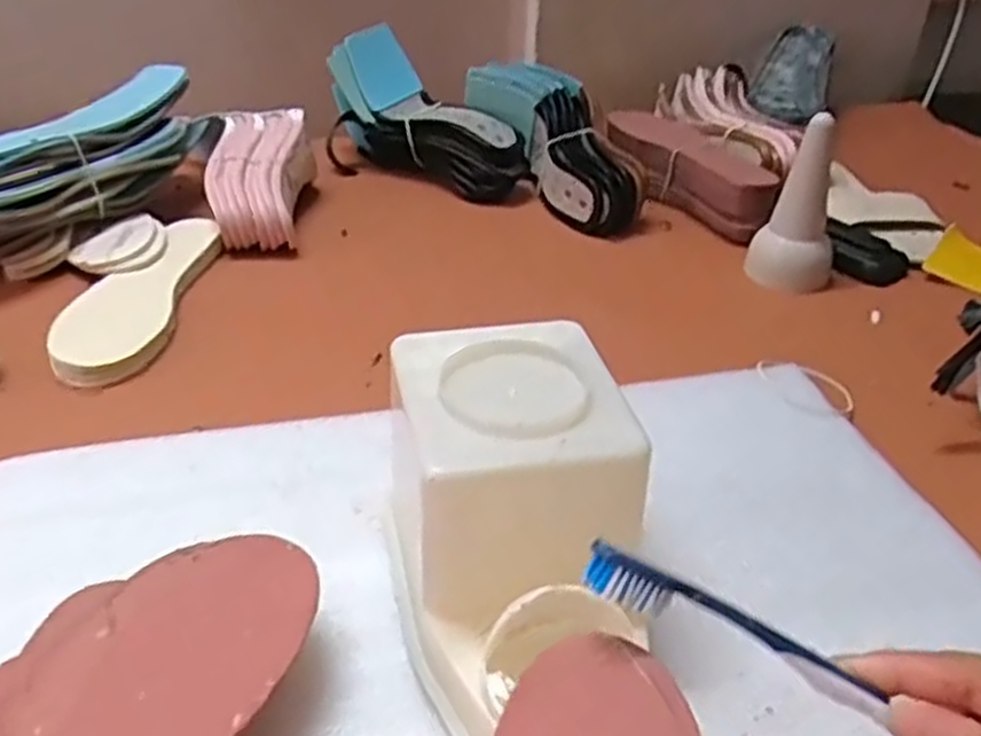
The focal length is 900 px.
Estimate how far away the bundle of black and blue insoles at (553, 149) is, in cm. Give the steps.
Edges: (493, 62), (625, 231)
Physical size ≈ 20.3 cm
Size in the image = √((625 - 493)² + (231 - 62)²) = 214 px
Distance from the camera = focal length · physical size / size in the image = 900 · 20.3 / 214 = 85.4 cm
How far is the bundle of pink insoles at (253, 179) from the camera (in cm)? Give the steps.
Edges: (264, 110), (264, 250)
Physical size ≈ 12.2 cm
Size in the image = 250 - 110 = 140 px
Distance from the camera = focal length · physical size / size in the image = 900 · 12.2 / 140 = 78.4 cm
